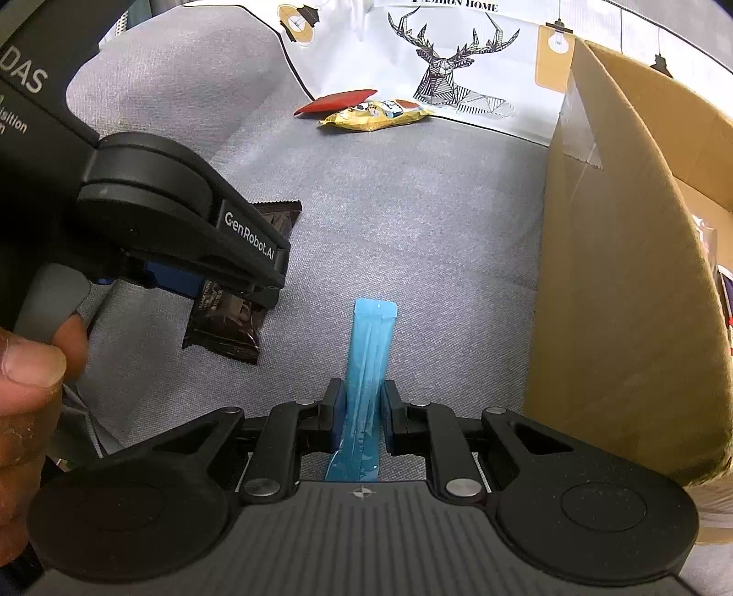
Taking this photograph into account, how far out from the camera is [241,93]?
0.910 feet

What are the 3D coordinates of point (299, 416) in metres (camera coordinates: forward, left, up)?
(0.092, 0.018, -0.031)

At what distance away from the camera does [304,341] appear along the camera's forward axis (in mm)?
195

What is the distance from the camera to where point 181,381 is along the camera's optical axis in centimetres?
18.4

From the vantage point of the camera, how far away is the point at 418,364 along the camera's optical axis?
18.5cm

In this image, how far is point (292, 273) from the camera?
22.2 centimetres

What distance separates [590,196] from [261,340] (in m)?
0.199

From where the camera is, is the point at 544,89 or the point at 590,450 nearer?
the point at 590,450

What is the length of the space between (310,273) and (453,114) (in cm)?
26.5

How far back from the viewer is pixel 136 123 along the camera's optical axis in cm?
19.2

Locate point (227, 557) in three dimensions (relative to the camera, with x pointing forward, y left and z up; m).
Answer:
(0.037, 0.020, -0.037)

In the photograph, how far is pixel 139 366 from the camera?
0.190 meters

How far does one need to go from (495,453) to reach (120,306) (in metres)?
0.266

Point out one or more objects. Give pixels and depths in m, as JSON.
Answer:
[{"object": "open cardboard box", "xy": [619, 275], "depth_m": 0.097}, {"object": "white deer-print cushion", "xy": [458, 69], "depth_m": 0.365}, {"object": "thin blue sachet", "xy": [369, 358], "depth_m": 0.139}]

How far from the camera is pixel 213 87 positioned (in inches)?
9.64

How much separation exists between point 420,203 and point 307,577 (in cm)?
25.4

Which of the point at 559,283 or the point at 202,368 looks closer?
the point at 559,283

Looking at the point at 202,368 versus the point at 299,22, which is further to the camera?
the point at 299,22
